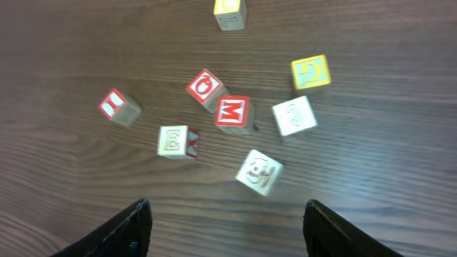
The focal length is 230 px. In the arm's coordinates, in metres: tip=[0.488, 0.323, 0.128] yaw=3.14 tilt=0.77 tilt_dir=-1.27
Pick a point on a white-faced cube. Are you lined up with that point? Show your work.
White-faced cube: pixel (260, 170)
Where the gripper would land, going straight down: (265, 204)
Error right in the image ≈ 0.001 m
Error up in the image ≈ 0.027 m
Image right, in the arm's axes = (cos(yaw), sin(yaw)) = (cos(3.14), sin(3.14)) = (-1.000, 0.002)
Image up, in the arm's axes = (-sin(yaw), cos(yaw)) = (-0.002, -1.000)
Move = error right · image right + error up · image up = 0.001 · (-1.000, 0.002) + 0.027 · (-0.002, -1.000) = (-0.001, -0.027) m
Target = tip + move = (0.488, 0.323) + (-0.001, -0.027) = (0.487, 0.296) m
Length of the move = √((-0.001)² + (-0.027)²) = 0.027 m
Lined up (within 0.02 m)? 0.027 ≥ 0.02, so no
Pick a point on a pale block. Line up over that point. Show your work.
Pale block: pixel (233, 11)
Where the gripper would land, going straight down: (265, 204)
Error right in the image ≈ -0.023 m
Error up in the image ≈ 0.202 m
Image right, in the arm's axes = (cos(yaw), sin(yaw)) = (cos(3.14), sin(3.14)) = (-1.000, 0.002)
Image up, in the arm's axes = (-sin(yaw), cos(yaw)) = (-0.002, -1.000)
Move = error right · image right + error up · image up = -0.023 · (-1.000, 0.002) + 0.202 · (-0.002, -1.000) = (0.023, -0.202) m
Target = tip + move = (0.488, 0.323) + (0.023, -0.202) = (0.511, 0.121) m
Length of the move = √(0.023² + (-0.202)²) = 0.203 m
Already lined up (within 0.02 m)? 0.203 ≥ 0.02, so no
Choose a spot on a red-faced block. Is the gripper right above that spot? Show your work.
Red-faced block: pixel (235, 113)
Where the gripper would land, going straight down: (265, 204)
Error right in the image ≈ -0.021 m
Error up in the image ≈ 0.081 m
Image right, in the arm's axes = (cos(yaw), sin(yaw)) = (cos(3.14), sin(3.14)) = (-1.000, 0.002)
Image up, in the arm's axes = (-sin(yaw), cos(yaw)) = (-0.002, -1.000)
Move = error right · image right + error up · image up = -0.021 · (-1.000, 0.002) + 0.081 · (-0.002, -1.000) = (0.021, -0.081) m
Target = tip + move = (0.488, 0.323) + (0.021, -0.081) = (0.509, 0.242) m
Length of the move = √(0.021² + (-0.081)²) = 0.084 m
Lined up (within 0.02 m)? 0.084 ≥ 0.02, so no
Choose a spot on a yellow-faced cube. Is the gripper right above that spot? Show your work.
Yellow-faced cube: pixel (310, 68)
Where the gripper would land, going straight down: (265, 204)
Error right in the image ≈ 0.048 m
Error up in the image ≈ 0.118 m
Image right, in the arm's axes = (cos(yaw), sin(yaw)) = (cos(3.14), sin(3.14)) = (-1.000, 0.002)
Image up, in the arm's axes = (-sin(yaw), cos(yaw)) = (-0.002, -1.000)
Move = error right · image right + error up · image up = 0.048 · (-1.000, 0.002) + 0.118 · (-0.002, -1.000) = (-0.048, -0.118) m
Target = tip + move = (0.488, 0.323) + (-0.048, -0.118) = (0.440, 0.205) m
Length of the move = √((-0.048)² + (-0.118)²) = 0.127 m
Lined up (within 0.02 m)? 0.127 ≥ 0.02, so no
